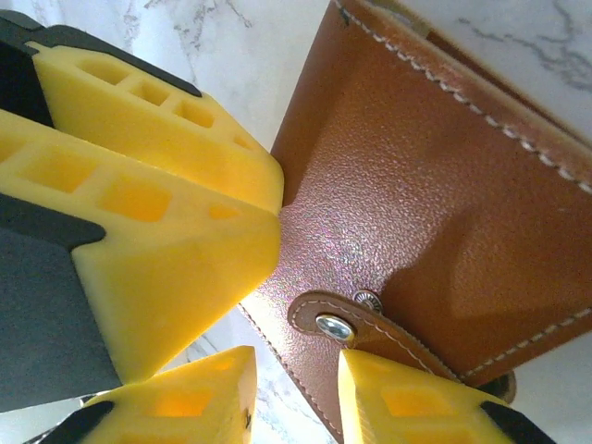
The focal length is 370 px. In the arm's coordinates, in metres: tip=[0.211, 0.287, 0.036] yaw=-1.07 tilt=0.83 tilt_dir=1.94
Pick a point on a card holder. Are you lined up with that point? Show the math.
Card holder: pixel (435, 185)
Spot straight below the gripper: (330, 345)
Offset right in the picture ≈ 0.025 m
Offset up in the picture ≈ 0.049 m
Picture right, in the arm's axes = (cos(yaw), sin(yaw)) = (cos(-1.07), sin(-1.07)) = (0.480, -0.877)
Picture up, in the arm's axes = (-sin(yaw), cos(yaw)) = (0.877, 0.480)
Move = offset right * picture right + offset up * picture up = 0.025 * (0.480, -0.877) + 0.049 * (0.877, 0.480) = (0.055, 0.002) m
New position = tip + move = (0.211, 0.287) + (0.055, 0.002) = (0.266, 0.289) m
Distance to move = sqrt(0.055^2 + 0.002^2) = 0.055 m
Lined up (within 0.02 m)? 0.055 >= 0.02, so no
